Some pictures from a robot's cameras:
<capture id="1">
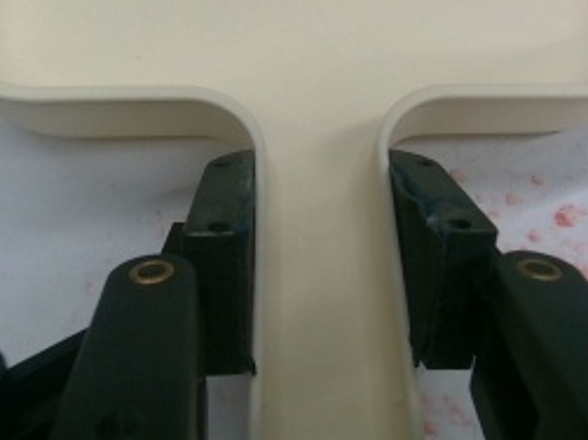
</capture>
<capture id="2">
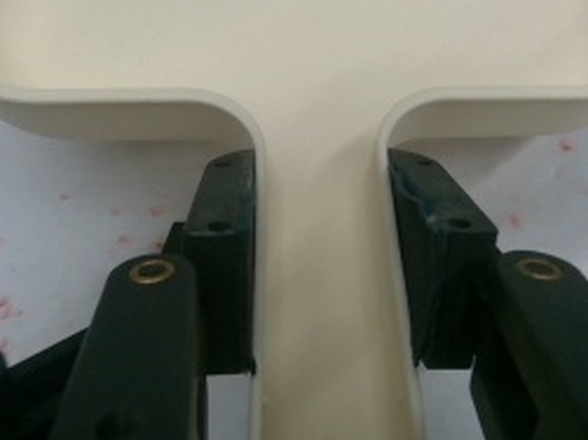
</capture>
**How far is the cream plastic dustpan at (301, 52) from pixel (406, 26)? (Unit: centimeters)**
Roughly 2.8 cm.

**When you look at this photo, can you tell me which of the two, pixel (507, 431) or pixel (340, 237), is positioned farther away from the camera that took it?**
Pixel (340, 237) is further away.

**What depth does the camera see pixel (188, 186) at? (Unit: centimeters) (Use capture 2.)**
Depth: 15.3 cm.

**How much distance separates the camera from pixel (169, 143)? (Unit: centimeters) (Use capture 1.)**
About 11.9 cm from the camera.

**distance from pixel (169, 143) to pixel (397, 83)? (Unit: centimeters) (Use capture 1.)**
Around 5.5 cm, point to point.

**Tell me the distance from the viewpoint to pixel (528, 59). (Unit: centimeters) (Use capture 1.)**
12.2 cm or so.

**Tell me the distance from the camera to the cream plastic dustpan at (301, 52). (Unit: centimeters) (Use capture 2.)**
12.1 cm or so.

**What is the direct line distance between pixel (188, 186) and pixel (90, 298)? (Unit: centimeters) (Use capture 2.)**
Close to 4.3 cm.

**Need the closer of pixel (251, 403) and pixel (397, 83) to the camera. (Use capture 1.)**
Going with pixel (251, 403).

